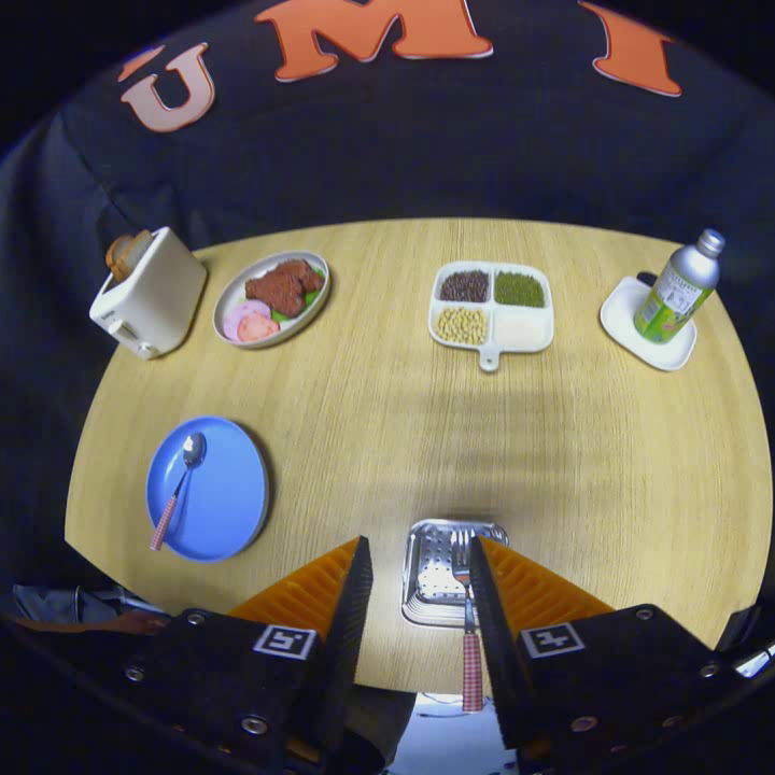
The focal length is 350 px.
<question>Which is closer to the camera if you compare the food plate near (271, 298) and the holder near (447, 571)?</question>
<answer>The holder</answer>
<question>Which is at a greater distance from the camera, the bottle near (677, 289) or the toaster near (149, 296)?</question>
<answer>The toaster</answer>
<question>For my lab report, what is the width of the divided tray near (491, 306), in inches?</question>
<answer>6.1 inches</answer>
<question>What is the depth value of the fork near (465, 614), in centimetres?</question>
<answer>26.4 centimetres</answer>
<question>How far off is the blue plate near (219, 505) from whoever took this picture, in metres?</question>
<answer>0.356 metres</answer>
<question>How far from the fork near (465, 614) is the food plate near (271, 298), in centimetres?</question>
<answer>52.2 centimetres</answer>
